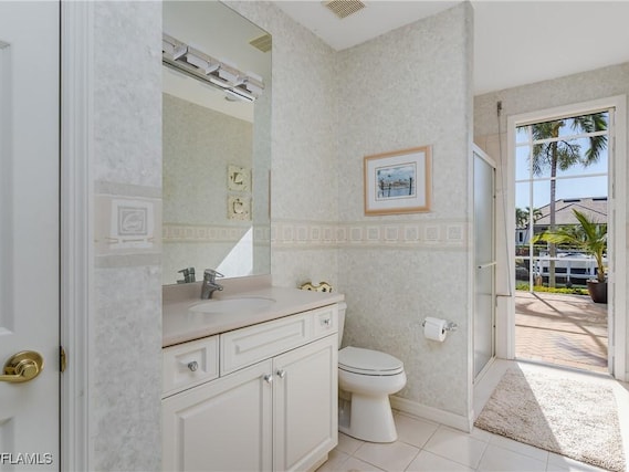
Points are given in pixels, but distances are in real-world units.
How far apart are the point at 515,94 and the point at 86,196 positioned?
146 inches

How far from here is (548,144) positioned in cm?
358

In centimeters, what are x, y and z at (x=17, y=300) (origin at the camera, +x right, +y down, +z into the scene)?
(-65, 14, 78)

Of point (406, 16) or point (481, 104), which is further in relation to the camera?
point (481, 104)

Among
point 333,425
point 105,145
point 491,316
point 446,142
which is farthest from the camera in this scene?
point 491,316

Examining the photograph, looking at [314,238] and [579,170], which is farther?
[579,170]

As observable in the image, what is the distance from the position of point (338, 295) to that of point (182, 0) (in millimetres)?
1658

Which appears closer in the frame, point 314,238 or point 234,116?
point 234,116

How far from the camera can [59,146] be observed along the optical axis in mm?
841

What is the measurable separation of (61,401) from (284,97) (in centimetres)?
194

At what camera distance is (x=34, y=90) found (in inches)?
31.7

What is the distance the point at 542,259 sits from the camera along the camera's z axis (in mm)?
4048

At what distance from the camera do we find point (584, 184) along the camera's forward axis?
10.9ft

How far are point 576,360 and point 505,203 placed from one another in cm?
162

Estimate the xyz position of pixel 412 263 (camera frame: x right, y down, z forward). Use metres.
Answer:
(0.67, 0.19, 2.29)

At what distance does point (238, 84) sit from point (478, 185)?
183 centimetres

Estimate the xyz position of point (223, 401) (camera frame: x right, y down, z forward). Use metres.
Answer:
(-0.32, 0.60, 1.25)

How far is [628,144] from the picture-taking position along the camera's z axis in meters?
2.73

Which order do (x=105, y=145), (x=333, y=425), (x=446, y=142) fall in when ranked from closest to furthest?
(x=105, y=145) < (x=333, y=425) < (x=446, y=142)

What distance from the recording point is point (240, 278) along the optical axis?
197 centimetres

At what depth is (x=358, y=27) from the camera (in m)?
2.37

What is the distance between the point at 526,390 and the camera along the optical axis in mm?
2562

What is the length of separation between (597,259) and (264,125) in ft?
14.9
